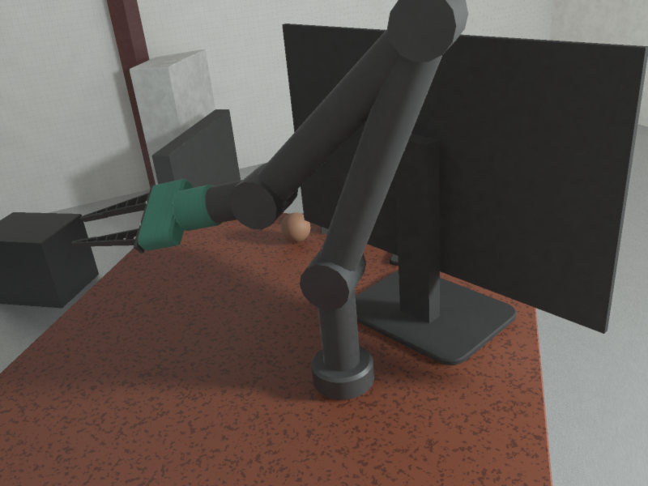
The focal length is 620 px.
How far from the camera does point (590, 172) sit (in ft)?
2.166

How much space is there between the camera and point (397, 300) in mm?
961

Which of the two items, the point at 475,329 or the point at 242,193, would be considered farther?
the point at 475,329

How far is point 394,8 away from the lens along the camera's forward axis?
0.546 m

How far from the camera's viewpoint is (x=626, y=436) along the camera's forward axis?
1.897 metres

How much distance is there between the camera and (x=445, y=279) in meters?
1.023

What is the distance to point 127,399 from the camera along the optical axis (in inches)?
32.43

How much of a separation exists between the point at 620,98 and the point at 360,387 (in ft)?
1.445

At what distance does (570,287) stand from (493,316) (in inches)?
7.19

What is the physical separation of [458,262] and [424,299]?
0.249 ft

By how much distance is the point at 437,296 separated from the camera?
2.931ft

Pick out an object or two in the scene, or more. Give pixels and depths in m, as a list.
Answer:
- monitor (488, 182): 0.762 m
- ball (295, 228): 1.153 m

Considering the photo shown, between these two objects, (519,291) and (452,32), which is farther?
(519,291)

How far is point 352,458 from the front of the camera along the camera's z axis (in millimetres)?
699

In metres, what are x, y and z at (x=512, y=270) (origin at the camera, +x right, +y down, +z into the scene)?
(0.238, 0.035, 0.786)

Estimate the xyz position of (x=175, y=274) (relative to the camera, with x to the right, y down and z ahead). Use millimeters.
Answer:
(-268, 56, 1119)

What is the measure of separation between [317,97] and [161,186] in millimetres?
273

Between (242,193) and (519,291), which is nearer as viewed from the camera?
(242,193)
